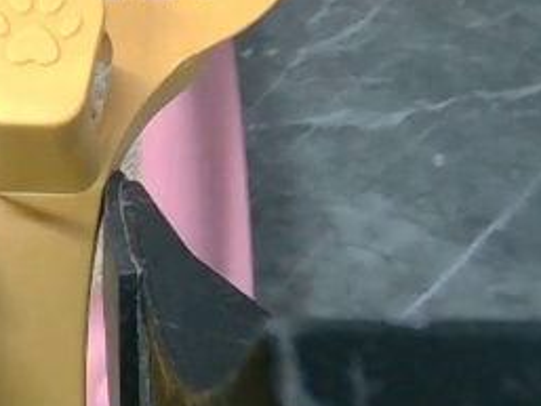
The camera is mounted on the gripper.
Q1. Report the depth value at the spot at pixel (350, 343). Measure in centimetres.
A1. 3.7cm.

Q2. Report the depth value at the spot at pixel (99, 186). Measure in centimetres.
A2. 13.4cm.

Q3. Report the depth value at the spot at pixel (354, 167). Measure in centimetres.
A3. 40.6cm.

Q4. Report the depth value at the spot at pixel (179, 110). Measure in centimetres.
A4. 31.3cm.

Q5. Report the depth value at the spot at pixel (314, 110). Measure in centimetres.
A5. 41.1cm.

Q6. Report the depth value at the spot at pixel (350, 17). Measure in centimetres.
A6. 42.2cm.

Q7. What's the depth of the spot at pixel (302, 240) in this frame? Measure in centimetres.
A7. 39.7cm.

Q8. Estimate, in the real 3D scene, the distance from the spot at pixel (350, 343) to the spot at pixel (99, 186). Measure in centimetres.
A8. 10.1cm.

